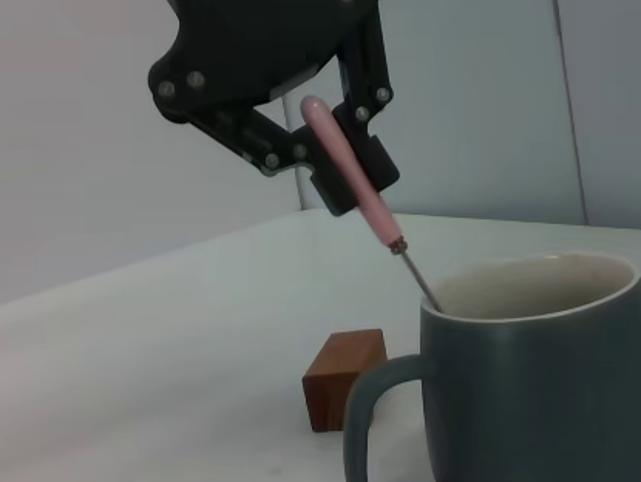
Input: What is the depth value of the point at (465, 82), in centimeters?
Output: 84.1 cm
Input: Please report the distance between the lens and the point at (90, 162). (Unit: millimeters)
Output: 950 mm
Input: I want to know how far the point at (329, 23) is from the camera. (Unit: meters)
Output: 0.339 m
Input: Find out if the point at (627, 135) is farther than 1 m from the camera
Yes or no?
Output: no
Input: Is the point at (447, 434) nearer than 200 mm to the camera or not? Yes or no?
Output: no
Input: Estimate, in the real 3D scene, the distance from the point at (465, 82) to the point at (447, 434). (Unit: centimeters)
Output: 55.1 cm
